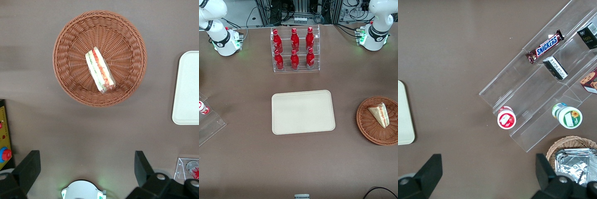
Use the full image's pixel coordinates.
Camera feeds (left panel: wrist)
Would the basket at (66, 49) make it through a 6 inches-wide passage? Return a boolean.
false

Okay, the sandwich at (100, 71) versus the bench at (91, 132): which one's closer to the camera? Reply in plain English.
Of the sandwich at (100, 71) and the bench at (91, 132), the shallower in depth is the sandwich.

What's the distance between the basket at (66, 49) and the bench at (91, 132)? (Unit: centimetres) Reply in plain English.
Measured point to point, the basket at (66, 49) and the bench at (91, 132) are 32.4 centimetres apart.

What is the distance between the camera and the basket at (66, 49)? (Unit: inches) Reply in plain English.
The distance between the lens and the basket at (66, 49) is 21.0 inches.

